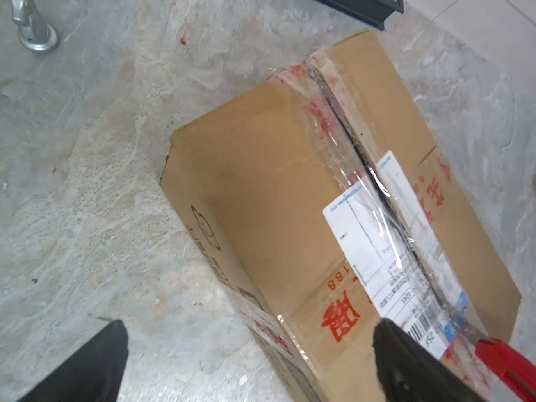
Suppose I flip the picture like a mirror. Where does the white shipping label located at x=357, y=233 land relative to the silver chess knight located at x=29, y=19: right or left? Left.
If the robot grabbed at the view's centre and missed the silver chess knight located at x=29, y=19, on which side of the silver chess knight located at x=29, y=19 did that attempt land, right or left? Right.
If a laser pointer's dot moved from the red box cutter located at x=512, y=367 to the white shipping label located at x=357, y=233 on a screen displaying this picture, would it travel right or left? Left.
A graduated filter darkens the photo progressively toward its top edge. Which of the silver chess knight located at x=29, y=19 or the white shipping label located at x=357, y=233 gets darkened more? The silver chess knight.
